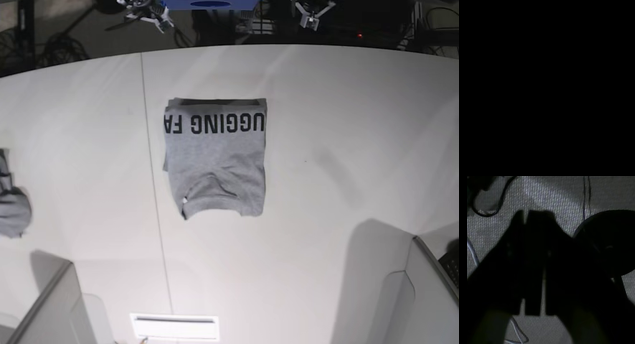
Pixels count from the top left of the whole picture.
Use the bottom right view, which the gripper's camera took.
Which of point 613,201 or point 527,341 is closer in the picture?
point 613,201

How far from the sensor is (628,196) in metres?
0.608

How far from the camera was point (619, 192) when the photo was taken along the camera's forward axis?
603mm

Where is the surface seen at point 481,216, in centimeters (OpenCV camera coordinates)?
(-19.7, -12.2, 65.9)

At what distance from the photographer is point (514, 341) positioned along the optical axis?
92.6 centimetres

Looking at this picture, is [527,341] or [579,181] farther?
[527,341]

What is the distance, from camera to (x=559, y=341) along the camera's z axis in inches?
36.28

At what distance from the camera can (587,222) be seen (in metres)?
0.651

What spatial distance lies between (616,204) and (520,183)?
25.2 cm

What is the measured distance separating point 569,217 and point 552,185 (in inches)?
3.86

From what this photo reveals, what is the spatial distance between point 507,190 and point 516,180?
35mm

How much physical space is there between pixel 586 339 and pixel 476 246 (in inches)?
27.19

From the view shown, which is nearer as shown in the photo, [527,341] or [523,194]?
[523,194]

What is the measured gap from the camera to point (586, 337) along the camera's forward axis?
0.073 meters

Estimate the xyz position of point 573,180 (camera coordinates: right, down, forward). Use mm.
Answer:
(54, -200, 593)

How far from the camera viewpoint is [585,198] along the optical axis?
617mm

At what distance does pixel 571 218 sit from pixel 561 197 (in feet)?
0.215

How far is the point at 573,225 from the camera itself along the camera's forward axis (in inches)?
26.12

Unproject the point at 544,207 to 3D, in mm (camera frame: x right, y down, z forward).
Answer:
(-18, -142, 636)

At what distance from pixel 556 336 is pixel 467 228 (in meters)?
0.512

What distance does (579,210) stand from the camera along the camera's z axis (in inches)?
25.09
